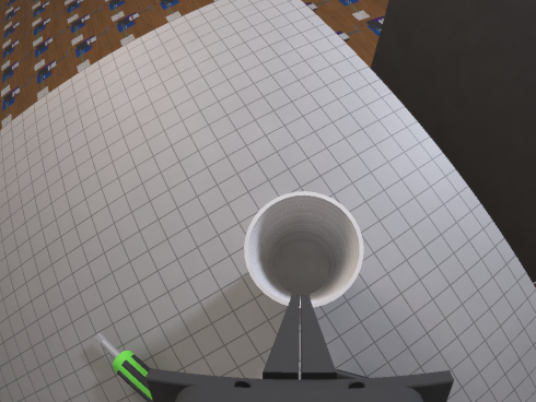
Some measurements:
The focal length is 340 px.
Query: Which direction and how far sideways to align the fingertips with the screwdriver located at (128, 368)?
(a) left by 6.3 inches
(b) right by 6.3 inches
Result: (a)
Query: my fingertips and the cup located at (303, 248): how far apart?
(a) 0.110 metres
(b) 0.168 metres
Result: (b)
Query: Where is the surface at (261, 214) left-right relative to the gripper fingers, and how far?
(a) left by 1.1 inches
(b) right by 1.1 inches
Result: (a)
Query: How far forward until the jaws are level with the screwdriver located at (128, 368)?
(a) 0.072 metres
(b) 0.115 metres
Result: (a)
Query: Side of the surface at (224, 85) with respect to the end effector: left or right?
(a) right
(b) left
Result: (b)
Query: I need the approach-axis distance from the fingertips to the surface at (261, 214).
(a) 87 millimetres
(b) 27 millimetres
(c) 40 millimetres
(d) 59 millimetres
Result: (a)
